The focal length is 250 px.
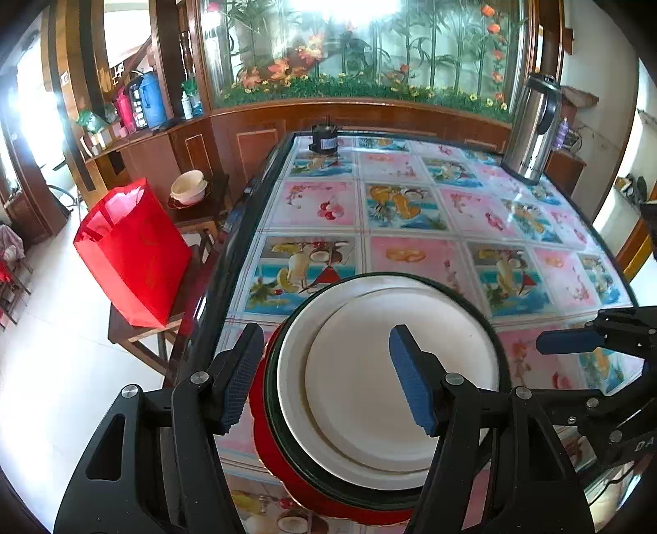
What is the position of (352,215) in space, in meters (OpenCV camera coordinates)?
(0.040, -0.079, 0.370)

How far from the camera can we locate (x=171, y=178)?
1176 mm

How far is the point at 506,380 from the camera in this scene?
0.13 m

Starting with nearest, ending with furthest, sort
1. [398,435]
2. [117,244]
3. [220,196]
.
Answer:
1. [398,435]
2. [117,244]
3. [220,196]

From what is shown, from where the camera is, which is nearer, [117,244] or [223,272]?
[223,272]

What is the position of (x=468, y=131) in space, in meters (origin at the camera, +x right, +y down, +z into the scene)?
(0.780, -0.749, 1.076)

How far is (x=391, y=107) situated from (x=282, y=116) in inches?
21.56

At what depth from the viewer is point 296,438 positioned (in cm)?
11.1

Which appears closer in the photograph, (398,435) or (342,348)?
(398,435)

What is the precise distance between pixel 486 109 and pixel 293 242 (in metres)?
1.45

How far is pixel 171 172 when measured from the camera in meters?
1.15

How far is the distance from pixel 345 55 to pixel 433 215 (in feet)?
3.67

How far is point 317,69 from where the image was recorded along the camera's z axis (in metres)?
0.98

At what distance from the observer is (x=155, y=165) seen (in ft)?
3.60

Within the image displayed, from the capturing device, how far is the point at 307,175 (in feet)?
1.50

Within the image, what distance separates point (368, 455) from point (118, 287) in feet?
1.85

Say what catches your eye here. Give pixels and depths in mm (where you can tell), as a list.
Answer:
- red bag (131,250): 397 mm
- steel flask (534,127)

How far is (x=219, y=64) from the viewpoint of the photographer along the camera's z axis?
2.969ft
